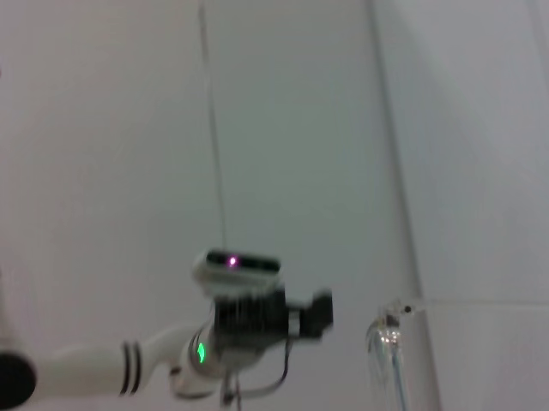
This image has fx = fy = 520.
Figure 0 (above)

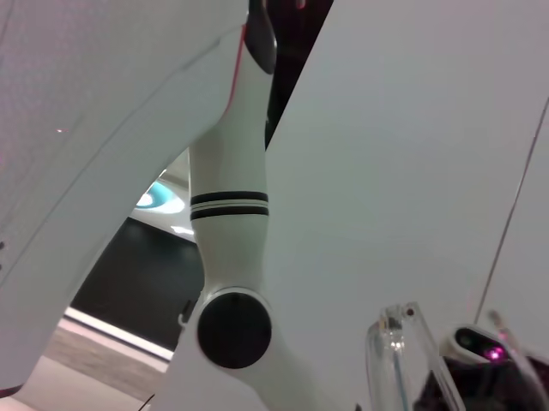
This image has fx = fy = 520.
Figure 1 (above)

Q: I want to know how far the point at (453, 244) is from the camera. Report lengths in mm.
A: about 688 millimetres
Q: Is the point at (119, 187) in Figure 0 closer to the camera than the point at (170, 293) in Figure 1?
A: yep
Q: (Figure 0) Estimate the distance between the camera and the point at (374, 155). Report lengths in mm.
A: about 990 millimetres
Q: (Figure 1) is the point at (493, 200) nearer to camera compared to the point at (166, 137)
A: nope
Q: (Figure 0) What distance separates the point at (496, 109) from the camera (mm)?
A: about 774 millimetres
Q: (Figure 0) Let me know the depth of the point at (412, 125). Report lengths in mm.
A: about 947 millimetres
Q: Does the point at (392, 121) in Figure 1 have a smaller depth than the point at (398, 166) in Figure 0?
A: yep
